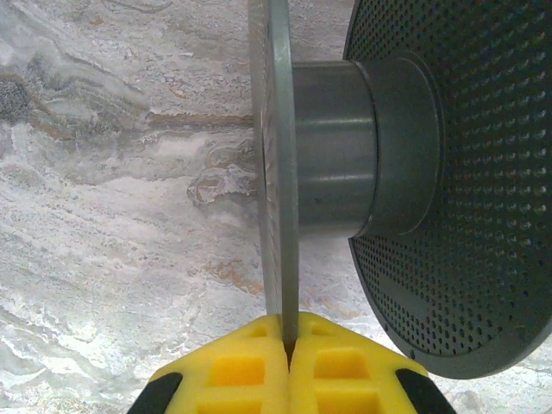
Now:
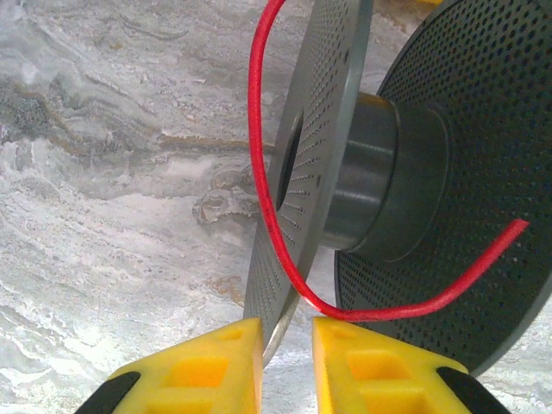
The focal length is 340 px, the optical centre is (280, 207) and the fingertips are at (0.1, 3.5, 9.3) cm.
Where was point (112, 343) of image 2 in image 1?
[109, 338]
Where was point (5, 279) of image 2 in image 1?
out of view
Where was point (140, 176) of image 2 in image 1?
[129, 158]
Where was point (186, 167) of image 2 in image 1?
[178, 146]
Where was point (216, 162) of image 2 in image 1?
[210, 139]
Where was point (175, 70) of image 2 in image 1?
[161, 44]
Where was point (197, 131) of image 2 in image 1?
[188, 107]
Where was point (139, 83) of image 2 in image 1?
[123, 59]
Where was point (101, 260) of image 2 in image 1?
[92, 249]
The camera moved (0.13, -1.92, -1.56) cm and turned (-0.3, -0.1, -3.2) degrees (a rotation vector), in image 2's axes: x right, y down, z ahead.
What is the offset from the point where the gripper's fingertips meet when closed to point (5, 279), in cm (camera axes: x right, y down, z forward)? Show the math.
In image 1: out of view, so can't triangulate
Depth by eye ≈ 25.3 cm
Right of the camera ≈ -20.8 cm
Down from the camera ≈ 5.5 cm
Offset = (right, down, depth) - fingertips = (-20.8, 5.5, 25.3) - (0.1, 3.5, 9.3) = (-20.9, 2.0, 16.0) cm
Would the fingertips close on that exact spot? no
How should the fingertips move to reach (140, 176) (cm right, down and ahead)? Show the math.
In image 1: (129, 158)
Lens distortion: small
Corrected for the turn = (129, 158) rotated by (0.3, 0.1, 3.2) degrees = (133, 148)
Shift in y = 148 - 176 = -28 px
Pixels from centre = 148 - 207 = -59 px
Depth = (focal length · move down - pixels from centre · move ahead) / shift = (340 · (-1.92) - (-59) · (-1.56)) / (-28) = (-652.8 - 92.04) / (-28) = -744.84 / (-28) = 26.6 cm
Right of the camera = (x - centre x) · depth / focal length = (140 - 280) · 26.6 / 340 = -11.0 cm
Down from the camera = (y - centre y) · depth / focal length = (176 - 207) · 26.6 / 340 = -2.4 cm
Offset = (right, down, depth) - fingertips = (-11.0, -2.4, 26.6) - (0.1, 3.5, 9.3) = (-11.1, -5.9, 17.3) cm
Would the fingertips close on that exact spot? no
